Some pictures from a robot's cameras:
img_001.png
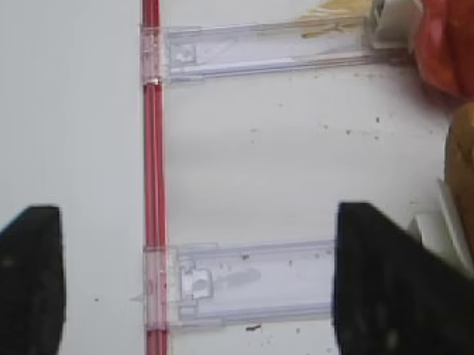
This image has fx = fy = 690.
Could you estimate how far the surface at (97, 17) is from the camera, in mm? 418 mm
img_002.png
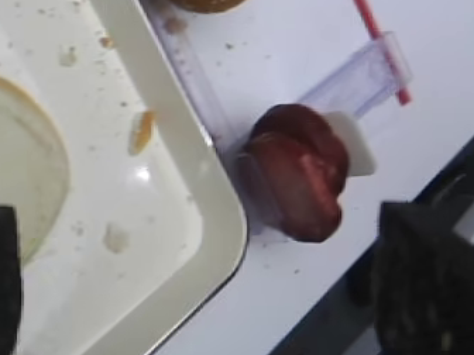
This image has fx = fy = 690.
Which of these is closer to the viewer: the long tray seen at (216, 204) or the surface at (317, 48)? the long tray seen at (216, 204)
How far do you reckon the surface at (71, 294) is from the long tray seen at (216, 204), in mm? 84 mm
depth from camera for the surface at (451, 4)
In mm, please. 517 mm
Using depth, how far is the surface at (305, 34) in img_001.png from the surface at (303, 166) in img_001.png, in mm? 88 mm
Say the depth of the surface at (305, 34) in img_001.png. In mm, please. 407 mm
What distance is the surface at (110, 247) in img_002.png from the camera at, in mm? 326 mm
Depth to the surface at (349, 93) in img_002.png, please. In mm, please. 438 mm
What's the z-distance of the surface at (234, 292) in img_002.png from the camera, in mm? 375 mm
